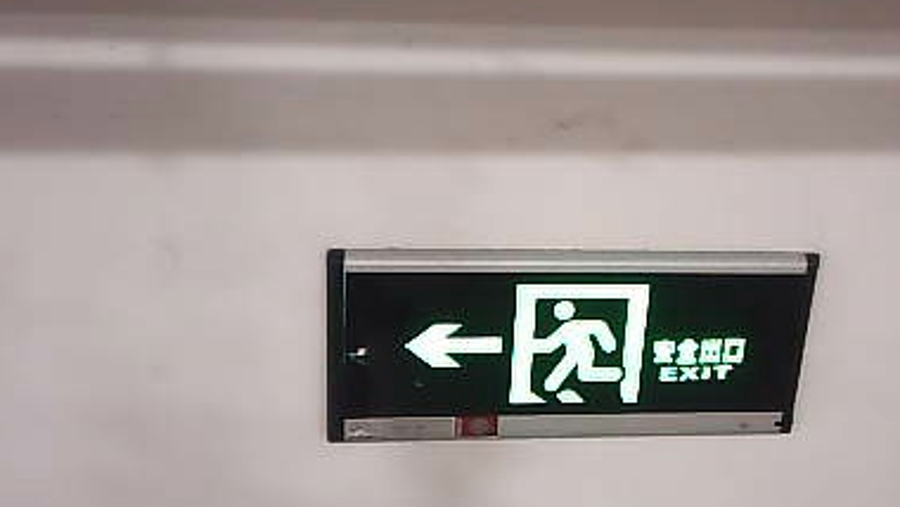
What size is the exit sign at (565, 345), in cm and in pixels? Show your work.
Real span ≈ 36.5 cm
Edges: (330, 345), (801, 345)
Apparent span = 801 − 330 = 471 px
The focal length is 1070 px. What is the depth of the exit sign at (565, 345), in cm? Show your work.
Distance = focal length × real span / apparent span = 1070 × 36.5 / 471 = 82.9 cm
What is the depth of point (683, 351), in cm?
84.2
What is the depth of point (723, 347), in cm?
84.5
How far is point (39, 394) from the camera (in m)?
0.78
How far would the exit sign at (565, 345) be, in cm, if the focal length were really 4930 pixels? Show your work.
Distance = focal length × real span / apparent span = 4930 × 36.5 / 471 = 382.0 cm
